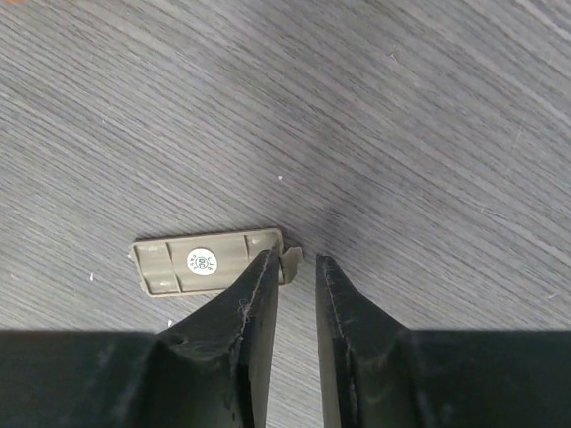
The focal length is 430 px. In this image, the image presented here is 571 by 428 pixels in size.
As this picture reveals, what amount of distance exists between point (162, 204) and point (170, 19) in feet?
0.196

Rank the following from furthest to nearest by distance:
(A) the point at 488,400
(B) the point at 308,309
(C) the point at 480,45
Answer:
(B) the point at 308,309 > (C) the point at 480,45 > (A) the point at 488,400

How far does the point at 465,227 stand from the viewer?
14.3 cm

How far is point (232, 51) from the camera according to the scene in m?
0.126

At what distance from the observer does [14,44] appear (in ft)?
0.435

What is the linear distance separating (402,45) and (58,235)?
0.447 ft

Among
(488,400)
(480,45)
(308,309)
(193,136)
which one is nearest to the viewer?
(488,400)

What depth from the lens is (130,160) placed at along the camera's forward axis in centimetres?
14.5

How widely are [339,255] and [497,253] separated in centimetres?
5.5

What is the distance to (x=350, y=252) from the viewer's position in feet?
0.497

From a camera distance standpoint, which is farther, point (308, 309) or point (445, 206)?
point (308, 309)

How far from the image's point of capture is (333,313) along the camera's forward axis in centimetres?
9.0

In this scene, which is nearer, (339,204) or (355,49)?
(355,49)

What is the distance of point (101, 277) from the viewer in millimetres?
168

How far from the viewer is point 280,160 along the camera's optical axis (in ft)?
0.457

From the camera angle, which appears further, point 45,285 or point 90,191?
point 45,285

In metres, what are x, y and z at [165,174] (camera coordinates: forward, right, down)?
(0.146, -0.040, -0.013)

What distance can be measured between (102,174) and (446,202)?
0.116m

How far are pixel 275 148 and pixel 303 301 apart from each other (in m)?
0.060

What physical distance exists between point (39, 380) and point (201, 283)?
0.132 m

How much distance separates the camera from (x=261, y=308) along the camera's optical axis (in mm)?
99

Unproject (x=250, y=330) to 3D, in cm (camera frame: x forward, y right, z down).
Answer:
(8.2, -0.6, 2.2)

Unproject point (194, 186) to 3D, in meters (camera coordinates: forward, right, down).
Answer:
(0.147, -0.031, -0.009)
